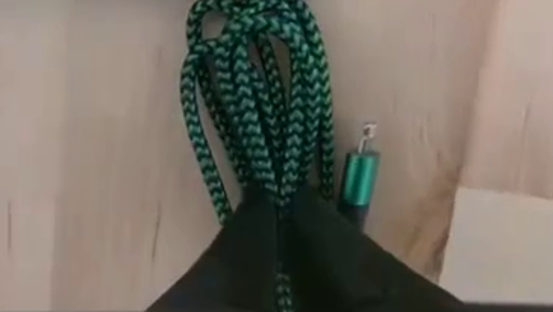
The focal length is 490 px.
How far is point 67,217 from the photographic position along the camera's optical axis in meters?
0.091

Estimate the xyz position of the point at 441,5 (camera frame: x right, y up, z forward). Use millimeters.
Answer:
(29, 27, 89)

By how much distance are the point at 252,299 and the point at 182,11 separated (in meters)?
0.054

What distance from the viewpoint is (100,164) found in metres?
0.090

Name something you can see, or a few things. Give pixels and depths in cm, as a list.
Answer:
- metal plug (359,174): 9.3 cm

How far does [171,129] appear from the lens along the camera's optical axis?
91 mm

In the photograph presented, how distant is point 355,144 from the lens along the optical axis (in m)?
0.095

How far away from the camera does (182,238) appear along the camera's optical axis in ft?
0.305

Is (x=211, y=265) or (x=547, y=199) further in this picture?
(x=547, y=199)

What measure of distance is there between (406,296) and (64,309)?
0.226 ft

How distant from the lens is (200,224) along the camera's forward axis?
3.65 inches

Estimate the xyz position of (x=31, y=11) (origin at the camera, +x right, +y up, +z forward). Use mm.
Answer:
(-46, 27, 87)

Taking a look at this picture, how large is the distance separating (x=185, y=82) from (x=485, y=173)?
0.059 metres

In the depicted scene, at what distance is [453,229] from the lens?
100 mm

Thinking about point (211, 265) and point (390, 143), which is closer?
point (211, 265)

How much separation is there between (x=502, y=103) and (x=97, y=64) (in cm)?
7.6

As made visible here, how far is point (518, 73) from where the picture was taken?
0.093 m
